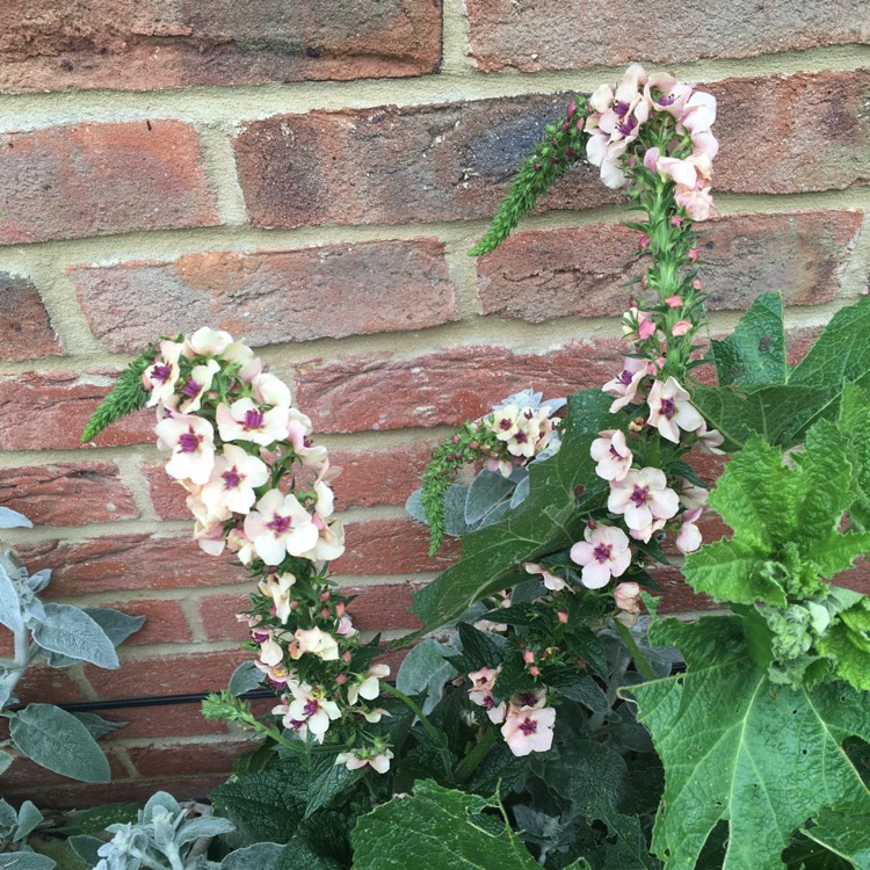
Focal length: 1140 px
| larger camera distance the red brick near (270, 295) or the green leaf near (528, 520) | The red brick |
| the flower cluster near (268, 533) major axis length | 0.20 meters |
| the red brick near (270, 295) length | 0.21 meters |
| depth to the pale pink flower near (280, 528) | 0.49 meters |
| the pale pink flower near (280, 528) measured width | 0.03 meters |
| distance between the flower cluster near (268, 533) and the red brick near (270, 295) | 0.22 meters |
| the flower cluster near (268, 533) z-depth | 0.49 meters |
